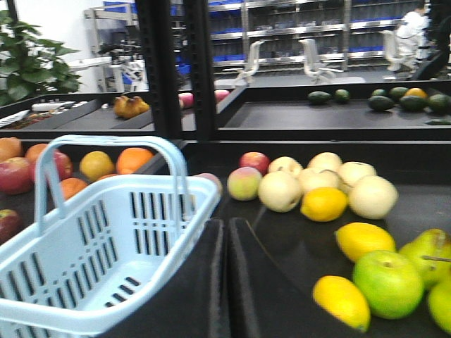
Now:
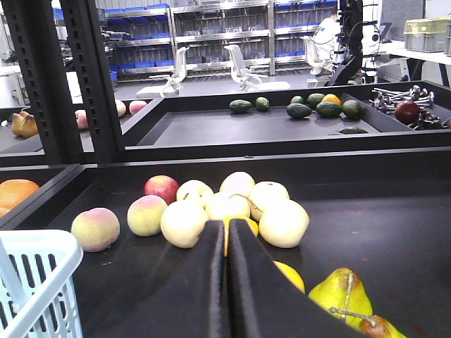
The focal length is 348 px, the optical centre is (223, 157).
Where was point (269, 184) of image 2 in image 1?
[357, 164]
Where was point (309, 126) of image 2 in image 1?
[392, 118]
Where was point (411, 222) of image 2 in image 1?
out of view
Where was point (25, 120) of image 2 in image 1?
[126, 103]
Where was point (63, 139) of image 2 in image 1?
[169, 117]
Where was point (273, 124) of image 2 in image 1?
[353, 114]
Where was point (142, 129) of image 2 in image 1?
[227, 115]
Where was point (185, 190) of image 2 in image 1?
[278, 164]
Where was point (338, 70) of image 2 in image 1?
[422, 65]
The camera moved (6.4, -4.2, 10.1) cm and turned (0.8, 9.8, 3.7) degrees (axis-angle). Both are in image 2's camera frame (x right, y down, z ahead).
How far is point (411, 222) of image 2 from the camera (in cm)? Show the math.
In image 1: out of view, so can't triangulate
Estimated depth ≈ 63.1 cm
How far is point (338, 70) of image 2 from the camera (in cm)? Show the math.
In image 1: (422, 65)
Lens distortion: small
With the camera's turn undone = (422, 65) rotated by (-0.8, -9.8, -3.7) degrees = (343, 67)
Shift in x = 343 - 338 = 5 px, too small to triangulate
Estimated depth ≈ 243.7 cm
